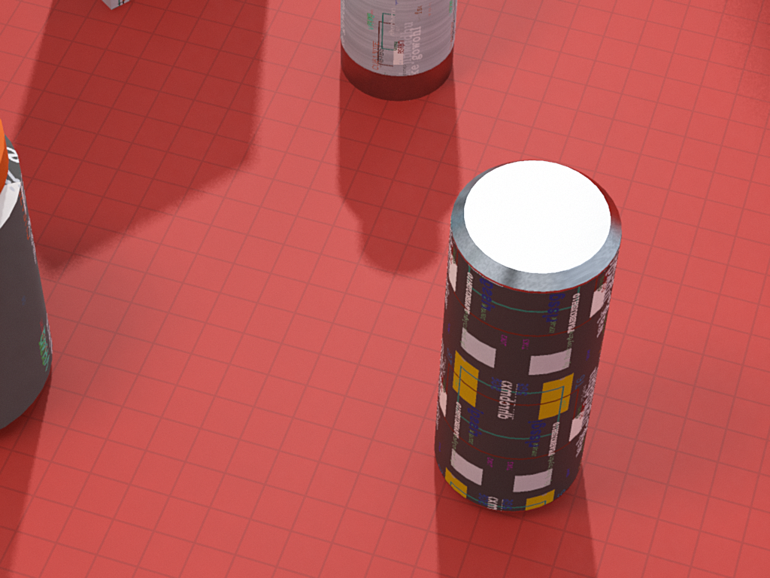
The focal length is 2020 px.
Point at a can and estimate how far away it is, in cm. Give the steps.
Position in the image: (522, 331)
Edge pixels: (443, 322), (601, 350)
Apparent span = sqrt((601 - 443)^2 + (350 - 322)^2) = 160 px
Physical span ≈ 5.2 cm
Distance from the camera = focal length * physical span / apparent span = 2020 * 5.2 / 160 = 65.7 cm
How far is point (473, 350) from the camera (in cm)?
64.3
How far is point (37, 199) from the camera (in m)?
0.80
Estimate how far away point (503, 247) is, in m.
0.61
